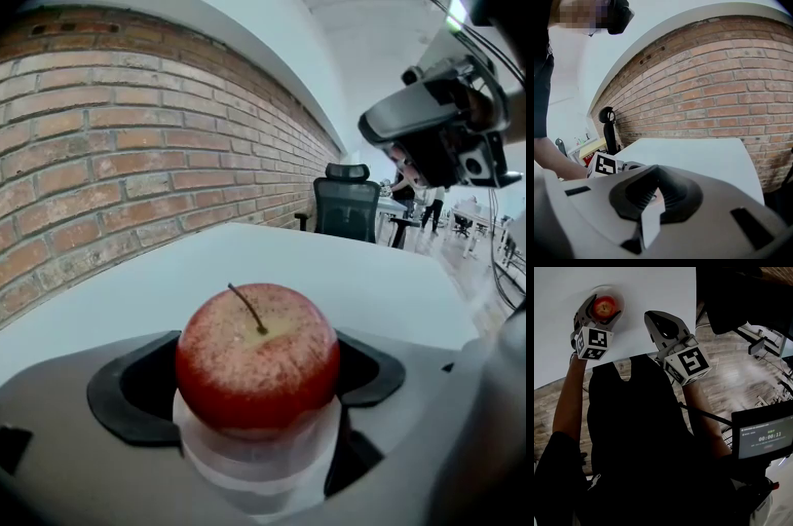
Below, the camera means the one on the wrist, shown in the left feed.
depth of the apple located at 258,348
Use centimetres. Approximately 6.8 cm.
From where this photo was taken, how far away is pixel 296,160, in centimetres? Maybe 86.7 cm.
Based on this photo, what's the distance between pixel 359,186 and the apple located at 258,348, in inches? That's roughly 50.7 in.
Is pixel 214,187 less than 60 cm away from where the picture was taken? Yes
